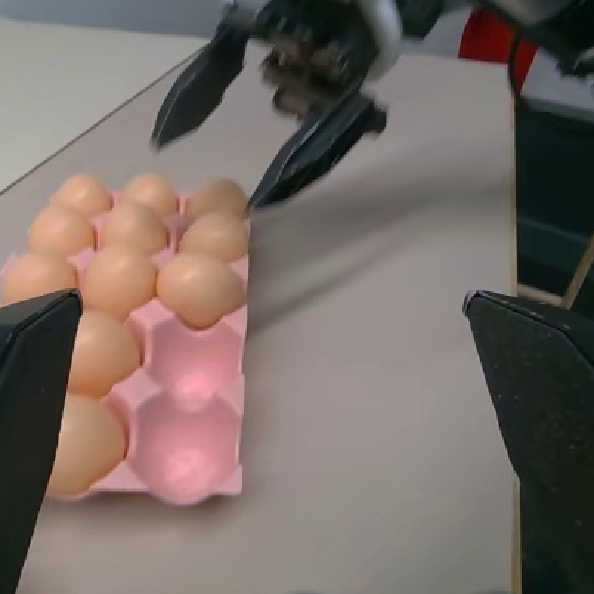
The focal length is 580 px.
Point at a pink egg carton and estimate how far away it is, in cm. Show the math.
Location: (181, 404)
Edge pixels: (104, 398), (243, 406)
Size in the image = √((243 − 104)² + (406 − 398)²) = 139 px
True size ≈ 5.9 cm
Distance from the camera = focal length × true size ÷ size in the image = 580 × 5.9 ÷ 139 = 24.6 cm
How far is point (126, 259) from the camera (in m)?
0.29
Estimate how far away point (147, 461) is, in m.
0.23
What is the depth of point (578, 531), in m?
0.07
